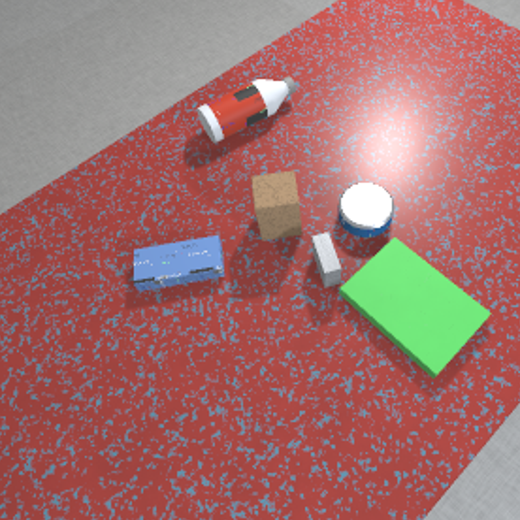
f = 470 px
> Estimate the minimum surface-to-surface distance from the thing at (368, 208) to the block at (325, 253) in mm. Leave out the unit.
41
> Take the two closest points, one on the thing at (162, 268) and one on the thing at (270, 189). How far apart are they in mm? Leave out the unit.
63
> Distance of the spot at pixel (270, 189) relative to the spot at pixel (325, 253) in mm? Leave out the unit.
120
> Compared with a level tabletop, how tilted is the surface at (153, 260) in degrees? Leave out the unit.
0
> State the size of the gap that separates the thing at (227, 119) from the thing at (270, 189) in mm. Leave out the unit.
149
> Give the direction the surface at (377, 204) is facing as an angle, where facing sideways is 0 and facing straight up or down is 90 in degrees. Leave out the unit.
90
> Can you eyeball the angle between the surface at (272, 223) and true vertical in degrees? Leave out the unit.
0
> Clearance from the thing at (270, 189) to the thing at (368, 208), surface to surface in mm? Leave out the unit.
61
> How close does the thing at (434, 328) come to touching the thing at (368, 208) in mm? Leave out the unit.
22
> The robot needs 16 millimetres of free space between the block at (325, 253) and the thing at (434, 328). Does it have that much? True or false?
false
